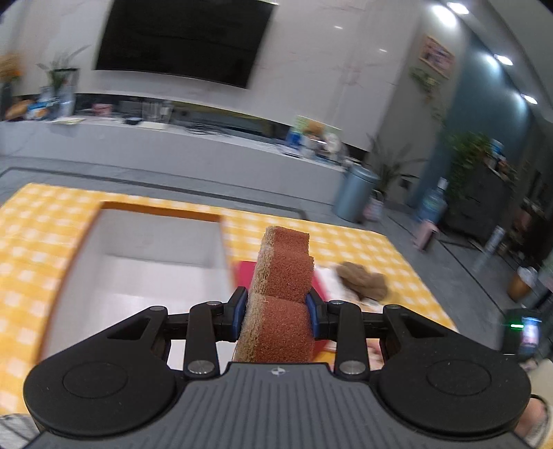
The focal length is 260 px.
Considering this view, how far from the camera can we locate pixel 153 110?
4.968 ft

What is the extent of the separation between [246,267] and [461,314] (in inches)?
62.80

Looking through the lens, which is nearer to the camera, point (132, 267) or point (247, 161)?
point (132, 267)

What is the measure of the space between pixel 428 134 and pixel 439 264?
1.254m

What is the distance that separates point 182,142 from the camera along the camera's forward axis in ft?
5.021

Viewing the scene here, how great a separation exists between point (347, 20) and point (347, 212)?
1528 millimetres

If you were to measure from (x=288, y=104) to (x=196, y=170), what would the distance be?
0.828m

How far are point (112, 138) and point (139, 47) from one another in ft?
2.148

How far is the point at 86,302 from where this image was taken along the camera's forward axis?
28.4 cm

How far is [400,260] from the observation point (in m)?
0.718

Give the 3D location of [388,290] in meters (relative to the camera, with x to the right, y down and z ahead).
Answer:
(0.210, 0.114, 0.449)

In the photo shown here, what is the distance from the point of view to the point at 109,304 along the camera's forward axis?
0.306 metres

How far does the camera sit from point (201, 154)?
1.608 metres

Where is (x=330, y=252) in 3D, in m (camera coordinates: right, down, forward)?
(0.132, 0.055, 0.635)

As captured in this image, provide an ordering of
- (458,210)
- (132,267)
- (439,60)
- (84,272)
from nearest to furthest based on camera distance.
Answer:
(84,272) < (132,267) < (439,60) < (458,210)

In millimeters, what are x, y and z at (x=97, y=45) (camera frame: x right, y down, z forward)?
(-1283, -1324, 1112)

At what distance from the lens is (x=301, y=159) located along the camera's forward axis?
1783mm

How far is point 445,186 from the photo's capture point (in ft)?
7.446

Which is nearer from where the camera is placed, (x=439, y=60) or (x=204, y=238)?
(x=204, y=238)

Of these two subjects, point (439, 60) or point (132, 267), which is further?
point (439, 60)

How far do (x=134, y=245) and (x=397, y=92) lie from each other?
88.73 inches

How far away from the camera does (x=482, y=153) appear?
1990 mm

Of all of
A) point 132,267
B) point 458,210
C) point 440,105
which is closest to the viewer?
point 132,267
